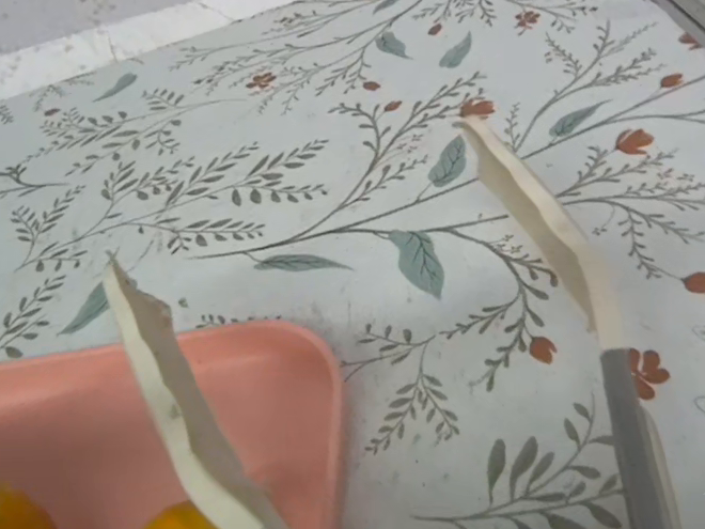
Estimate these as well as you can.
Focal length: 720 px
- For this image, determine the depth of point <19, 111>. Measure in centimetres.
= 44.0
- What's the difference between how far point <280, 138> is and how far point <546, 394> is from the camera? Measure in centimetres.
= 13.6
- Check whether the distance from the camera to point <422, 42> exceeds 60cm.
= no
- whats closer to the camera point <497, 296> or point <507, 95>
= point <497, 296>
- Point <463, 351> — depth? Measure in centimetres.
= 23.3
